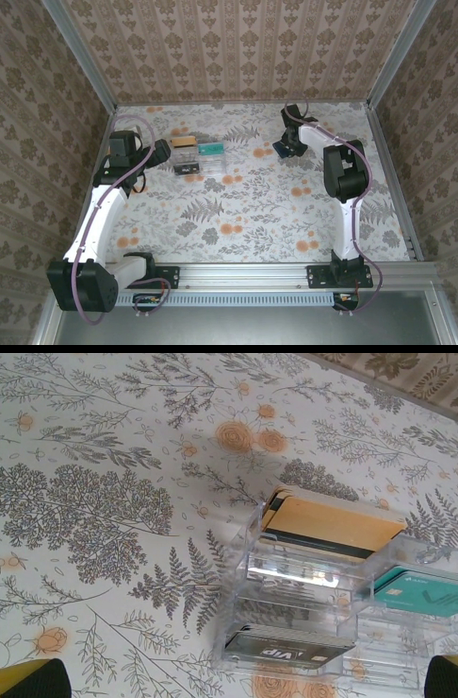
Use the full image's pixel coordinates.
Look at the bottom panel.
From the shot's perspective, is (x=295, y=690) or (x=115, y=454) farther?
(x=115, y=454)

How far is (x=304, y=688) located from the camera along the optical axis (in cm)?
30.0

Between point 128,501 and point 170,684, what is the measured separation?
6.15 inches

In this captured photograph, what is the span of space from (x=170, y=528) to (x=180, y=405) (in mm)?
138

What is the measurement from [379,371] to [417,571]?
1.161 ft

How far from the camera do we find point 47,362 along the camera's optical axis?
36.2cm

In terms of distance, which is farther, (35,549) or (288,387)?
(288,387)

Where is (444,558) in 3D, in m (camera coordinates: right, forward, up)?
(0.232, 0.386, -0.035)

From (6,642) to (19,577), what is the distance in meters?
0.047

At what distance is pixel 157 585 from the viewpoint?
30.4 centimetres

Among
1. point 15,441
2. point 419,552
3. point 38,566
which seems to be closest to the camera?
point 38,566

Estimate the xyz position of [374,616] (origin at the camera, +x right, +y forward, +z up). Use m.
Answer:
(0.139, 0.343, -0.086)

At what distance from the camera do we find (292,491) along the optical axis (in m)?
0.226

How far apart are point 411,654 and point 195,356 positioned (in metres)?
0.383

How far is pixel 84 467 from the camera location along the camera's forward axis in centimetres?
32.8

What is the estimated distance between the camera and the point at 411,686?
0.325 m

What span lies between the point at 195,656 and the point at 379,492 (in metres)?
0.270

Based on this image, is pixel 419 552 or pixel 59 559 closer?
pixel 59 559

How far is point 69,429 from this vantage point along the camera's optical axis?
33.9 centimetres

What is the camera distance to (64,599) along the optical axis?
0.281 m

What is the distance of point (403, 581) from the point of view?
260 mm

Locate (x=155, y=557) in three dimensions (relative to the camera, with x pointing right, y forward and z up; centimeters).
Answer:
(-6.2, 31.2, -2.7)

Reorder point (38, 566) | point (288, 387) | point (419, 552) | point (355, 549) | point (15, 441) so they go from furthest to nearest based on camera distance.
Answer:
1. point (288, 387)
2. point (419, 552)
3. point (15, 441)
4. point (38, 566)
5. point (355, 549)
